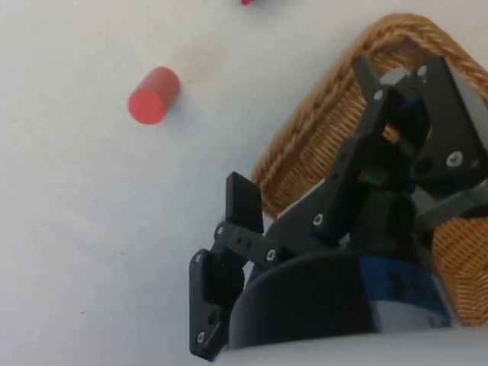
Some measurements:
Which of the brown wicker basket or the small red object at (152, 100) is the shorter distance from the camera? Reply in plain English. From the camera's viewpoint, the closer of the brown wicker basket and the small red object at (152, 100) is the small red object.
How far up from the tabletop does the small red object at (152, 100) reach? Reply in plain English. As it sits, the small red object at (152, 100) is 5.7 cm tall.
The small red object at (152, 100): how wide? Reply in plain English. The real-world width of the small red object at (152, 100) is close to 2.7 cm.
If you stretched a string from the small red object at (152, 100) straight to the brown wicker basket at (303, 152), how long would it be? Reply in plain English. The real-world distance between the small red object at (152, 100) and the brown wicker basket at (303, 152) is approximately 14.2 cm.
